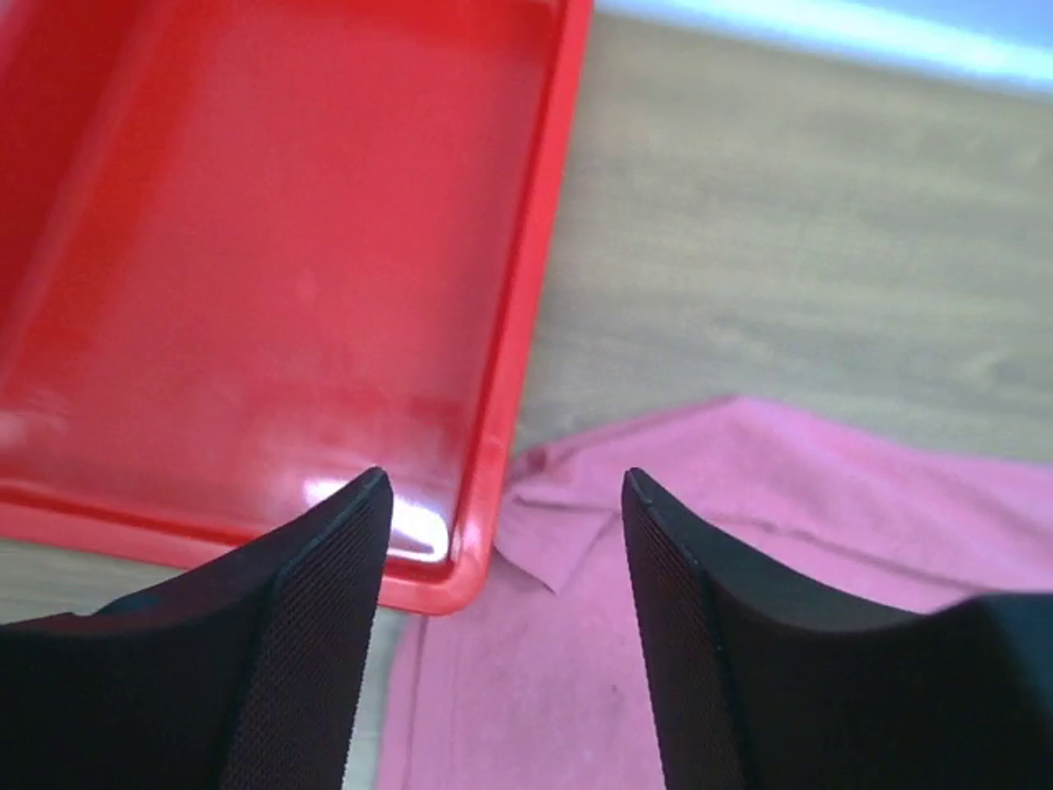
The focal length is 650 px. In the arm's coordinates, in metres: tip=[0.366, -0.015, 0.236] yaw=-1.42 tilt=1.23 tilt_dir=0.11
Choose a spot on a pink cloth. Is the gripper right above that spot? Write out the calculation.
Pink cloth: at (517, 692)
Going straight down, the gripper lands at: (478, 555)
Offset right in the image ~ 0.025 m
Offset up in the image ~ -0.058 m
Image right, in the arm's axes = (cos(yaw), sin(yaw)) = (cos(-1.42), sin(-1.42)) = (0.150, -0.989)
Image up, in the arm's axes = (-sin(yaw), cos(yaw)) = (0.989, 0.150)
Move = offset right * image right + offset up * image up = 0.025 * (0.150, -0.989) + (-0.058) * (0.989, 0.150) = (-0.054, -0.033) m
Goal = tip + move = (0.366, -0.015) + (-0.054, -0.033) = (0.312, -0.048) m
Distance to move = sqrt((-0.054)**2 + (-0.033)**2) = 0.063 m
Lined up (within 0.02 m)? 0.063 >= 0.02, so no
